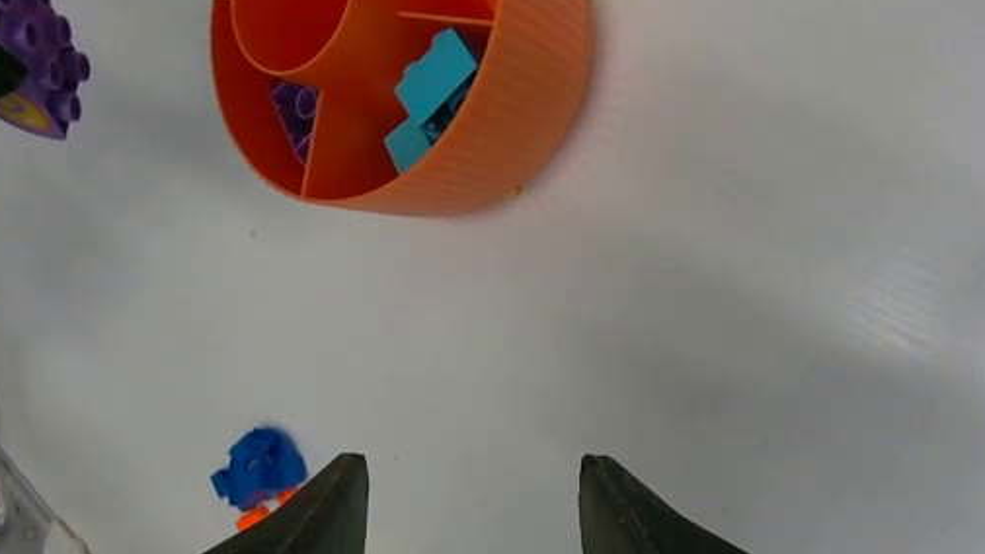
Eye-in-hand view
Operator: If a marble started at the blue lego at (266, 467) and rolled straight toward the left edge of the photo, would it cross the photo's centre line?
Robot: no
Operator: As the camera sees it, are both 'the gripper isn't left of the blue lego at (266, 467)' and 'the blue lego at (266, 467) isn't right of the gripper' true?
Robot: yes
